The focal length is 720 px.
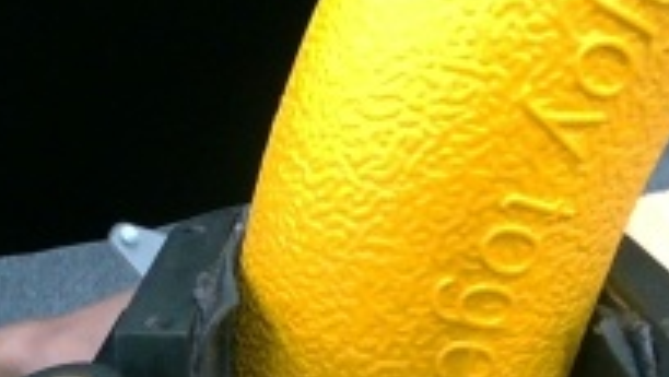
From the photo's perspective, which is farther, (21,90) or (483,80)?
(21,90)

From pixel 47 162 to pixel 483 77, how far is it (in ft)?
3.87

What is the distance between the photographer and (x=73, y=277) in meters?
1.32

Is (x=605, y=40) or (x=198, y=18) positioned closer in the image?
(x=605, y=40)

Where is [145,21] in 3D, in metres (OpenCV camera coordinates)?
(-0.264, -0.233, 1.010)

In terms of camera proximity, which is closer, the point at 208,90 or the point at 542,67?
the point at 542,67

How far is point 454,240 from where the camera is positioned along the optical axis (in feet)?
0.23

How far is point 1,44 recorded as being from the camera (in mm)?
1001

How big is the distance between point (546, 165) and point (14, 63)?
1.08 m

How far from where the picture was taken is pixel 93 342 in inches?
12.74

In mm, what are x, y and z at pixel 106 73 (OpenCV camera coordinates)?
(-334, -168, 1054)

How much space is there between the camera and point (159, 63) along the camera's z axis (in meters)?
1.06

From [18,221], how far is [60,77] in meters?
0.31

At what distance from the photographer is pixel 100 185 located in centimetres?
118.8

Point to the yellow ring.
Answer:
[460,240]

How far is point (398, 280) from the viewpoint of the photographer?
7.1 centimetres

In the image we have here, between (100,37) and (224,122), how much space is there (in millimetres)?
228

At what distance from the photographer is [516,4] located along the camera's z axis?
0.201 feet
